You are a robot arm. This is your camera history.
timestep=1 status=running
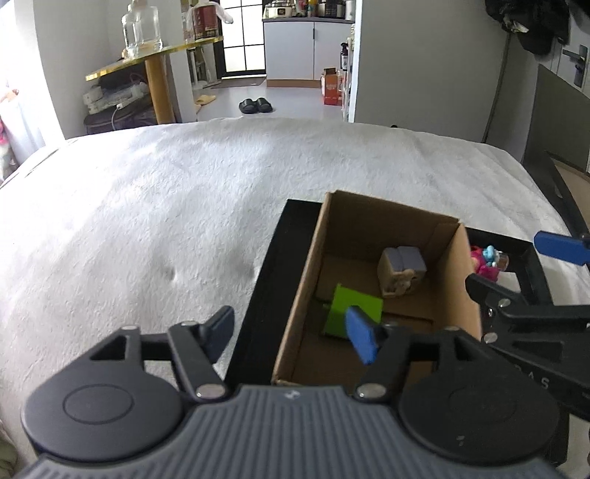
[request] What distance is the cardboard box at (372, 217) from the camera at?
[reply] 28.7 cm.
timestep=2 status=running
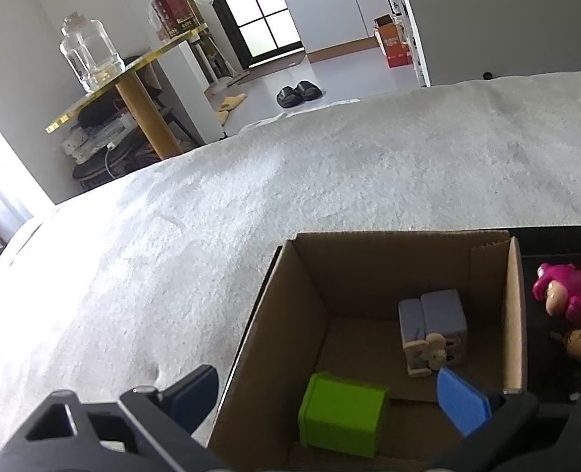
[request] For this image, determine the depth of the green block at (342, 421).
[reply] 20.1 cm.
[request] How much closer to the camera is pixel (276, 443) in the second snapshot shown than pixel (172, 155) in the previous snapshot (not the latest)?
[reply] 36.4 cm.
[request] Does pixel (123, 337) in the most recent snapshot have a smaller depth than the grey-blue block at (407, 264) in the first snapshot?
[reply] No.
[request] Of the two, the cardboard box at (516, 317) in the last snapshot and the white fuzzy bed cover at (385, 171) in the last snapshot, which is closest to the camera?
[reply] The cardboard box.
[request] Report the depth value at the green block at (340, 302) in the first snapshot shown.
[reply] 24.5 cm.
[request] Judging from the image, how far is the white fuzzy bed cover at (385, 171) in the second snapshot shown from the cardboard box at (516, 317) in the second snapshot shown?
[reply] 34.3 cm.
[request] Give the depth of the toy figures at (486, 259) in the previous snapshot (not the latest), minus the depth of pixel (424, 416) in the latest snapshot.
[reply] 10.3 cm.
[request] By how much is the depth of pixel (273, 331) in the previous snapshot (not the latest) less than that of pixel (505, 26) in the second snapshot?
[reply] 90.7 cm.
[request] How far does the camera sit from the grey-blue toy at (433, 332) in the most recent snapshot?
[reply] 22.2 cm.
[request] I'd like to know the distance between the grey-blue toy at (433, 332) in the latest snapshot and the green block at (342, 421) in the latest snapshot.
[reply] 8.1 cm.
